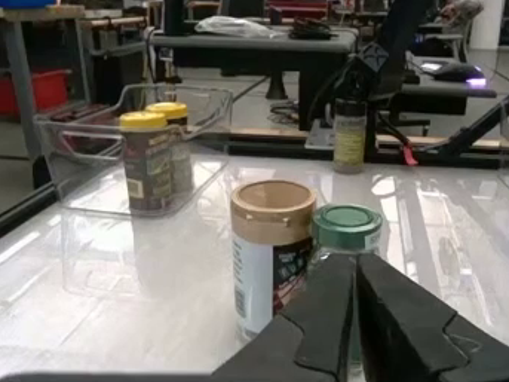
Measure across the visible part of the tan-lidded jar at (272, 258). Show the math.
Actual span ≈ 4.9 cm
Endpoints: (233, 258), (307, 258)
Span in the image = 307 - 233 = 74 px
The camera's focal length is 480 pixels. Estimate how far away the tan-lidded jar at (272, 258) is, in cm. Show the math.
Distance = focal length × actual span / span in the image = 480 × 4.9 / 74 = 31.8 cm
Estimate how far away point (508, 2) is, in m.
4.170
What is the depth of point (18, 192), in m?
2.838
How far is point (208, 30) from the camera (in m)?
1.247
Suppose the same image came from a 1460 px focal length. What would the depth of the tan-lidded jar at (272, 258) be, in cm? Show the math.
Distance = focal length × actual span / span in the image = 1460 × 4.9 / 74 = 96.7 cm
